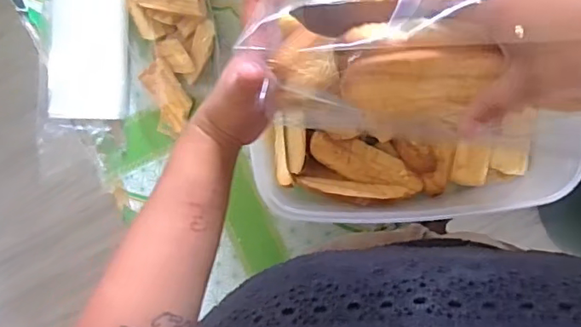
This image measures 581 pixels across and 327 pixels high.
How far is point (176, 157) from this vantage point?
1.313ft

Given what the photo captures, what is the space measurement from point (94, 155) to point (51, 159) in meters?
0.051

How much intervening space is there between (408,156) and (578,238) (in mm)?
736

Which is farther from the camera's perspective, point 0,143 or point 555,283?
point 0,143

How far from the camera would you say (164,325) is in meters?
0.361

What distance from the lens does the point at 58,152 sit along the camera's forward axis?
674 millimetres

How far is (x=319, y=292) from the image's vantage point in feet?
0.798

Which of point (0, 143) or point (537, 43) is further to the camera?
point (0, 143)

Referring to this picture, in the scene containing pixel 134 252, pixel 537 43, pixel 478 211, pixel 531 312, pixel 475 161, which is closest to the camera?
pixel 531 312

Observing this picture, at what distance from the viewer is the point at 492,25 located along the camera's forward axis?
268mm

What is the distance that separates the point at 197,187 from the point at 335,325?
192mm

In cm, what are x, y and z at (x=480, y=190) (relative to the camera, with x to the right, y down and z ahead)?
(22.4, 3.2, 63.5)

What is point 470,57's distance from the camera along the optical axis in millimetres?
284

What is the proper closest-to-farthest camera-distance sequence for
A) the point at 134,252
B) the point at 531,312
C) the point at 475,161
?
1. the point at 531,312
2. the point at 134,252
3. the point at 475,161

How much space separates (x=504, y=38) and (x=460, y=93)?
0.145 feet

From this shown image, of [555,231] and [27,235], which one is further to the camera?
[27,235]

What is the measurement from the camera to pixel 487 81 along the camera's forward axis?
0.948 ft

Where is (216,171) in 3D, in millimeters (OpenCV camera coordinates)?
(-55, 6, 402)

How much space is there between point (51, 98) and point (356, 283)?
0.573 meters

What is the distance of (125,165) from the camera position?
714 mm

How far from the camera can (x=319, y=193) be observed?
614 millimetres

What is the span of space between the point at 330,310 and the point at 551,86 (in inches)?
5.96

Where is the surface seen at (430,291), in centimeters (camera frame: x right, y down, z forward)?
(6.1, 5.5, 23.2)
